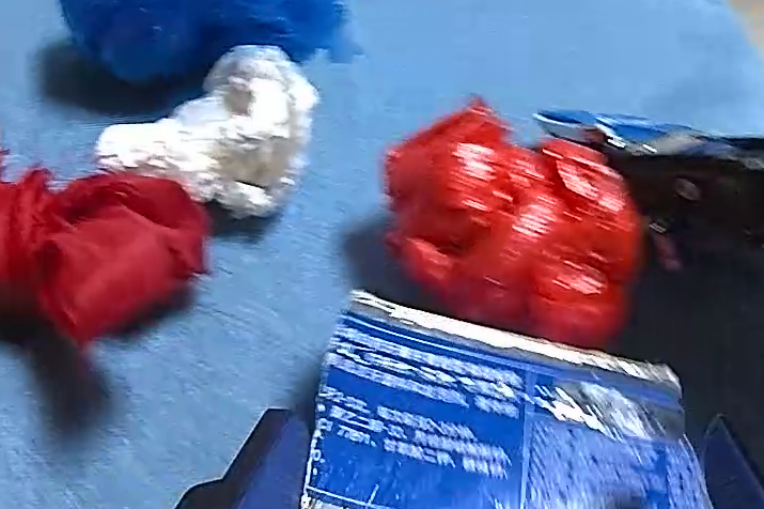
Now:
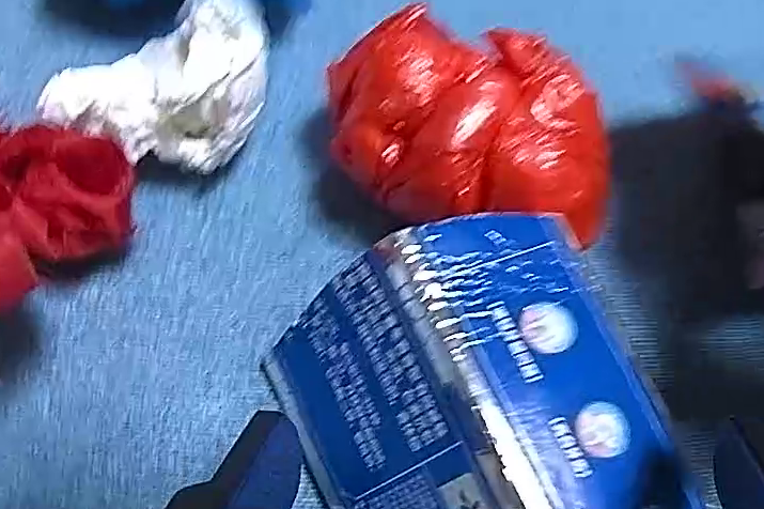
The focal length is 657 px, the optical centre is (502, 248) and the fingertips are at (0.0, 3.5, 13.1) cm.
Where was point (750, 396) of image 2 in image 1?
[734, 392]
